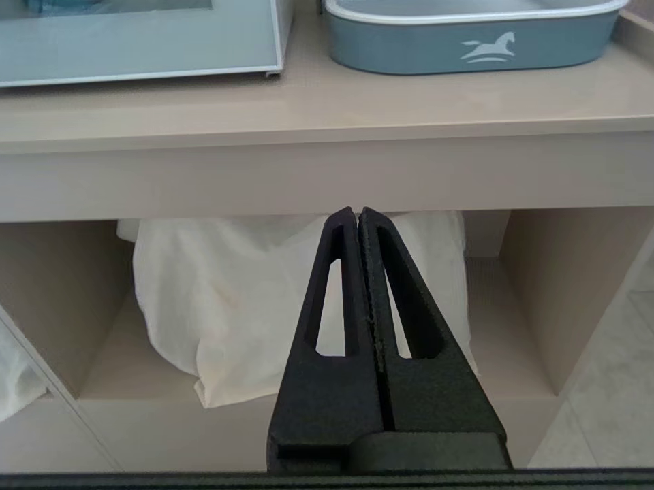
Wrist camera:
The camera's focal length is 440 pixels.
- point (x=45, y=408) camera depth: 766 millimetres
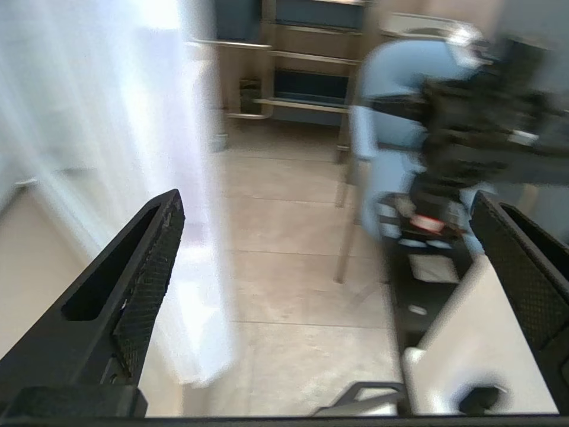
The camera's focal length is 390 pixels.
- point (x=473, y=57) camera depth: 456 millimetres
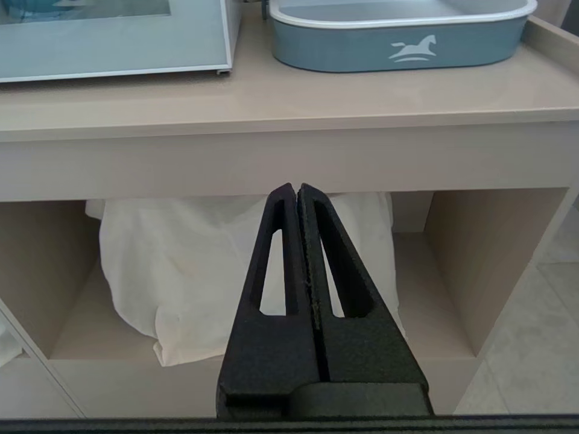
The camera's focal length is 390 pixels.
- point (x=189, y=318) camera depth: 719 millimetres
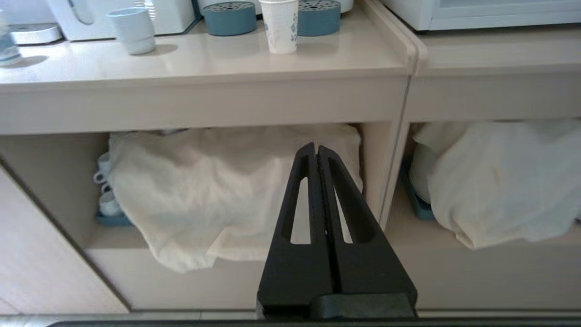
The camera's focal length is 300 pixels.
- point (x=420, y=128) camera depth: 758 millimetres
